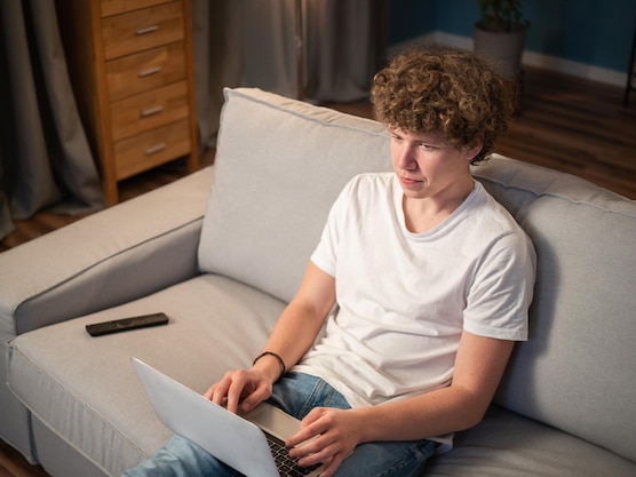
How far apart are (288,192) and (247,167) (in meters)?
0.14

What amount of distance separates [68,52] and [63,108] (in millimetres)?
211

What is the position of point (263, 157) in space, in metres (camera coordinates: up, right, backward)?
(0.18, -0.12, -2.06)

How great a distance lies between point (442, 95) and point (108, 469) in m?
0.95

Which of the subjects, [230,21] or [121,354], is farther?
[230,21]

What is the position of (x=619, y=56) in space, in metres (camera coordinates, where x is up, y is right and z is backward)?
(0.95, 1.57, -4.69)

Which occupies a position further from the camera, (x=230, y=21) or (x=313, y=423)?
(x=230, y=21)

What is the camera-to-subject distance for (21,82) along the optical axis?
3102mm

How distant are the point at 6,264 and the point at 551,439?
4.01 ft

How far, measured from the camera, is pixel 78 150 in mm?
3292

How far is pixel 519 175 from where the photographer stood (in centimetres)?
175

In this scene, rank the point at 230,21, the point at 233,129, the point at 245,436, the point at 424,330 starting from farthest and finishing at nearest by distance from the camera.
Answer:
the point at 230,21, the point at 233,129, the point at 424,330, the point at 245,436

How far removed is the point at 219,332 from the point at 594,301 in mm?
802

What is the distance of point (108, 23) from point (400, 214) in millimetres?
1853

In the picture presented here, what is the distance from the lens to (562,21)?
189 inches

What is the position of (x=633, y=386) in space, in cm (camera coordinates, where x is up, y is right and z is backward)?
(-25, 54, -154)

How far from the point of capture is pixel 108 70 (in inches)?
126

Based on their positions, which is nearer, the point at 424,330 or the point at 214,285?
the point at 424,330

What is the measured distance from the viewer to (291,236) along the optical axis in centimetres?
200

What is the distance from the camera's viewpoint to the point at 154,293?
215 centimetres

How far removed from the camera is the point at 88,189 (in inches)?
133

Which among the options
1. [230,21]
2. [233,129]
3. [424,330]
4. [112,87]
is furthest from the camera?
[230,21]

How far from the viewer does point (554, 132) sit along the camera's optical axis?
13.6ft
